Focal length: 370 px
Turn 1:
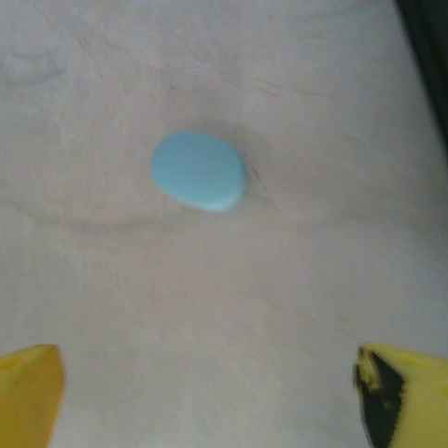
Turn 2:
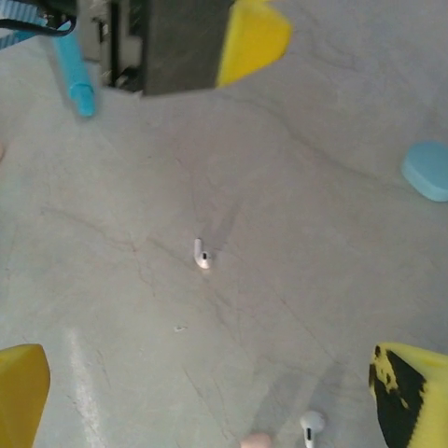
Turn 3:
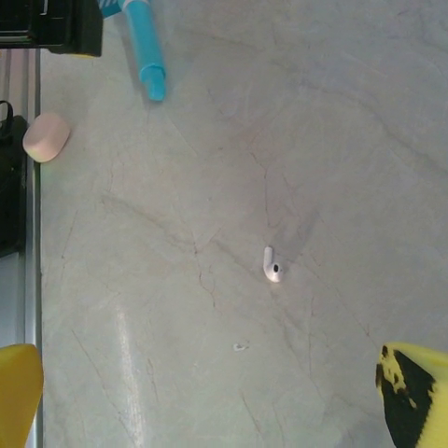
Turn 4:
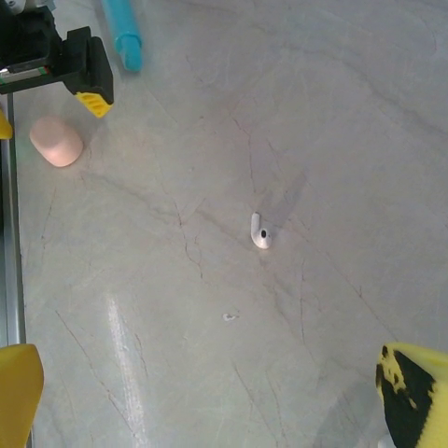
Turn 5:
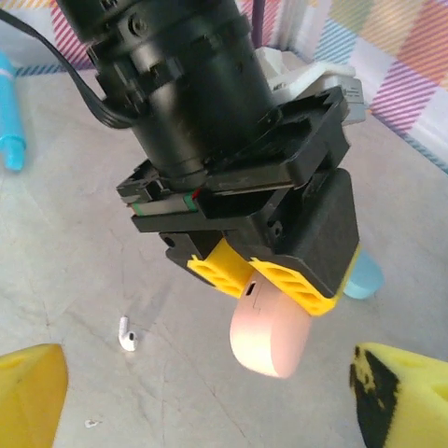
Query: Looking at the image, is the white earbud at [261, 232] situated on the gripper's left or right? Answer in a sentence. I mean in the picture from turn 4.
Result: To reach the white earbud at [261, 232], the hand has to go right.
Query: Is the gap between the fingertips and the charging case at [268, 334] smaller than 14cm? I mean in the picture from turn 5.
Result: Yes.
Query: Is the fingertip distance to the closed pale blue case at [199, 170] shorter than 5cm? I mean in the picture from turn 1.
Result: No.
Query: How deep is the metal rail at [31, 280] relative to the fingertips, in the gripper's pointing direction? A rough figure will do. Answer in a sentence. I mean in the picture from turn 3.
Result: The fingertips would draw even with the metal rail at [31, 280] after a forward move of 22cm.
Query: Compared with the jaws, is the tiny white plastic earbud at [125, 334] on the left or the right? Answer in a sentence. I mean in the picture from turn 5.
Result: The tiny white plastic earbud at [125, 334] lies to the gripper's left.
